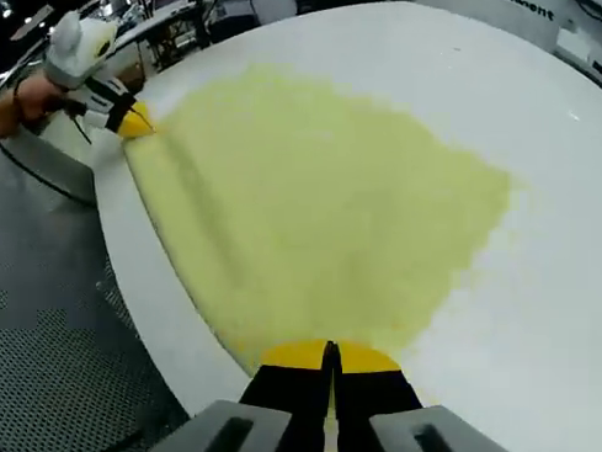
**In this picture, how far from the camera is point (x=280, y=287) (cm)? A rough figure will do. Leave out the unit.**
15

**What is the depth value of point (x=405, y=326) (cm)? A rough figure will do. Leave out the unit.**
12

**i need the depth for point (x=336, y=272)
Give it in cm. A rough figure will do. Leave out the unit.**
15

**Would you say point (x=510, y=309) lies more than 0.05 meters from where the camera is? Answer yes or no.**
yes

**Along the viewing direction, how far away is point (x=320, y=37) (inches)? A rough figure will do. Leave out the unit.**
16

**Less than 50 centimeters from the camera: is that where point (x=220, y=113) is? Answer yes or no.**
yes

